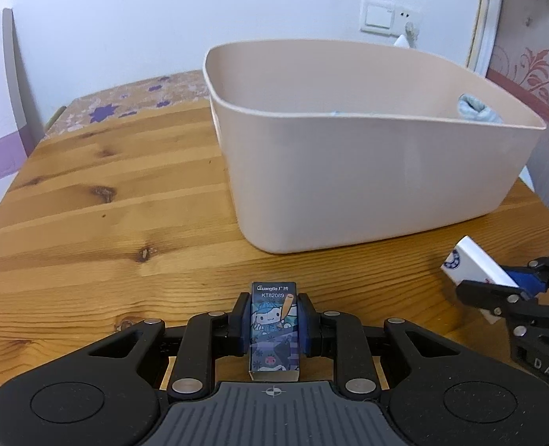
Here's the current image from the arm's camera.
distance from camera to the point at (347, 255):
0.222m
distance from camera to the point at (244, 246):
0.228m
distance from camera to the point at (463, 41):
0.603m
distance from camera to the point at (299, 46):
0.275m
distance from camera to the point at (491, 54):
0.571m
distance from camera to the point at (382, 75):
0.313m
